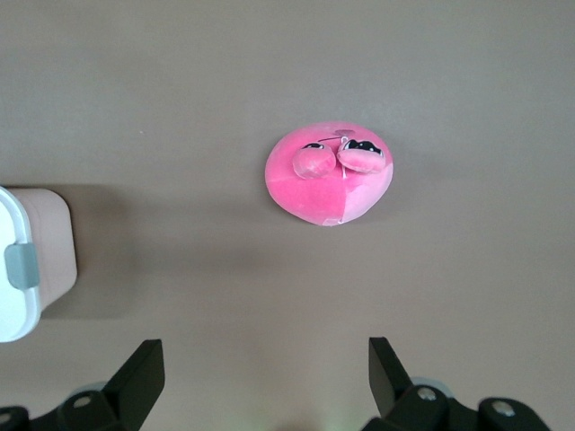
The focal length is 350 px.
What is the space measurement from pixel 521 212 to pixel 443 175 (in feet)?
0.495

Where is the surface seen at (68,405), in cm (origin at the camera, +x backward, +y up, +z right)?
(-10.4, -5.7, -6.7)

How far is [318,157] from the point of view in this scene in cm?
41.4

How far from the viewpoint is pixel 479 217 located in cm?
59.5

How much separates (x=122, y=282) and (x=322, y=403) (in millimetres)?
450

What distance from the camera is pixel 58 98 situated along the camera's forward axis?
590 millimetres

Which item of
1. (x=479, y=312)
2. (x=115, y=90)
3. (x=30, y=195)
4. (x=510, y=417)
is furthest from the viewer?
(x=479, y=312)

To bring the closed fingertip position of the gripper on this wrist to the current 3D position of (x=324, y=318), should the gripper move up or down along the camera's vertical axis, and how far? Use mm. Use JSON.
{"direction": "down", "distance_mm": 128}

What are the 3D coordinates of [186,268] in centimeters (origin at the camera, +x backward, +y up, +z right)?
(-63.6, -9.5, -18.9)

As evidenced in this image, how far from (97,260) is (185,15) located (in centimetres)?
45.7

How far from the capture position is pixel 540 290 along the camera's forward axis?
24.14 inches

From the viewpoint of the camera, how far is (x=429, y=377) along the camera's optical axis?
2.147ft

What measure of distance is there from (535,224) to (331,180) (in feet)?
1.298

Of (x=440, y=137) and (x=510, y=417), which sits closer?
(x=510, y=417)

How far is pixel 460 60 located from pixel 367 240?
32.6cm

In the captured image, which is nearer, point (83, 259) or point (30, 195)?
point (30, 195)

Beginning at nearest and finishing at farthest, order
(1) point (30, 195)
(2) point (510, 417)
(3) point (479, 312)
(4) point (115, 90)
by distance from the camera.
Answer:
(2) point (510, 417) < (1) point (30, 195) < (4) point (115, 90) < (3) point (479, 312)

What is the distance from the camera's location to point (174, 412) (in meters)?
0.695

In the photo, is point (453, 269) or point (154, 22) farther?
point (453, 269)

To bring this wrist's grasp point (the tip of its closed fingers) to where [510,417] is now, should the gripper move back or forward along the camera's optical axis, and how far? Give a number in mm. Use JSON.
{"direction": "back", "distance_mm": 73}

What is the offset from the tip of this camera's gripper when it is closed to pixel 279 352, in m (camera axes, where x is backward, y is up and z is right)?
(-0.495, -0.198, -0.008)

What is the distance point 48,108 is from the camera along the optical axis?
0.594 m

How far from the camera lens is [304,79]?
56.6 centimetres

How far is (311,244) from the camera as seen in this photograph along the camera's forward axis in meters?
0.617

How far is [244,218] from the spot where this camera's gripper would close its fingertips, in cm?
45.9

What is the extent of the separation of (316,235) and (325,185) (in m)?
0.167

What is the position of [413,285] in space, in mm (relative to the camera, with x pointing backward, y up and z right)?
(-623, -124, 223)
